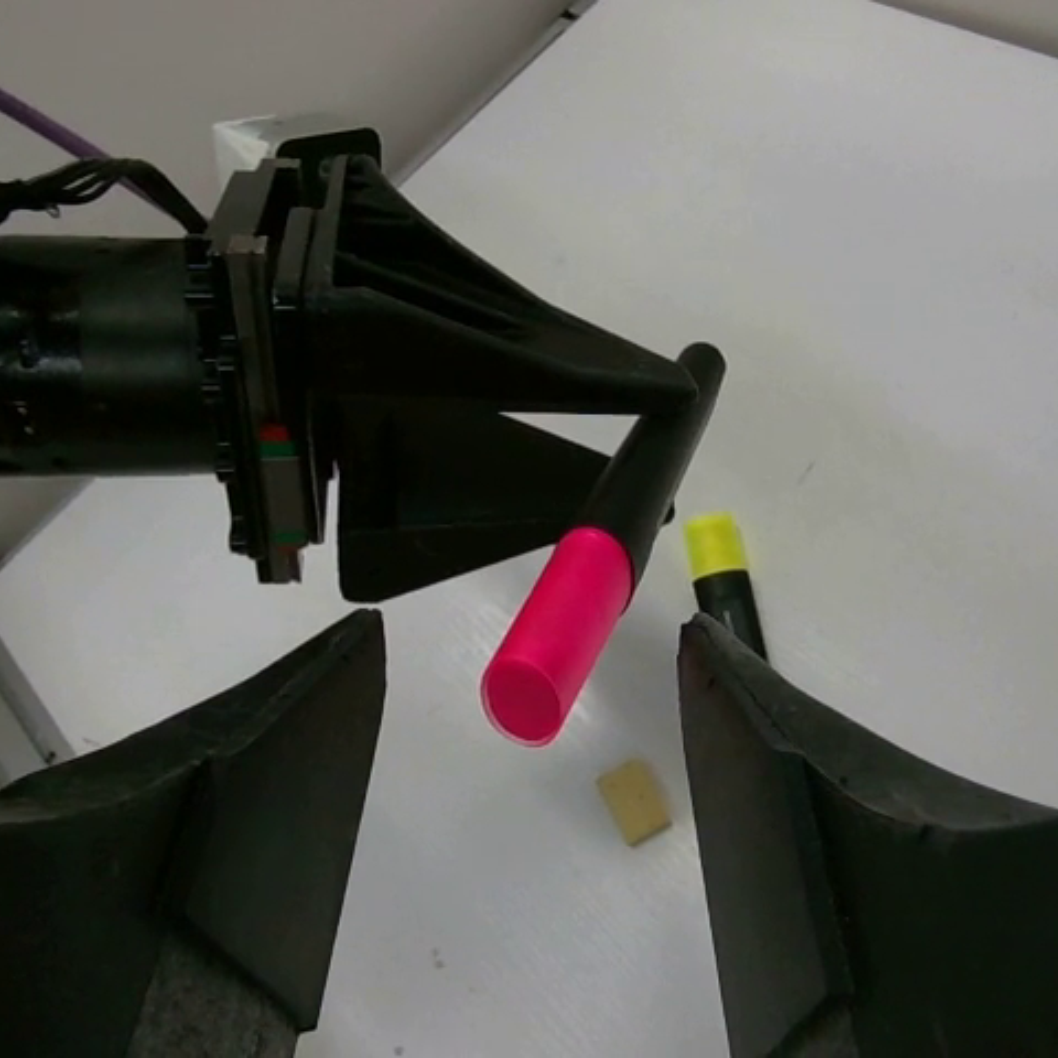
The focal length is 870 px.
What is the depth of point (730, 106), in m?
0.574
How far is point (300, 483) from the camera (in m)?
0.184
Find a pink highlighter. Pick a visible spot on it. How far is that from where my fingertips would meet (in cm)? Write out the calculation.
Where the fingertips would meet: pixel (527, 634), depth ≈ 14.9 cm
Pink highlighter: pixel (558, 633), depth ≈ 14.4 cm
Forward = object depth − fingertip depth = 14.4 − 14.9 = -0.5 cm
Right of the fingertips ≈ 0.5 cm
Down from the fingertips ≈ -0.1 cm
Straight-line distance = √(forward² + right² + down²) = √((-0.5)² + 0.5² + (-0.1)²) = 0.7 cm
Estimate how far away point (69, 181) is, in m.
0.192
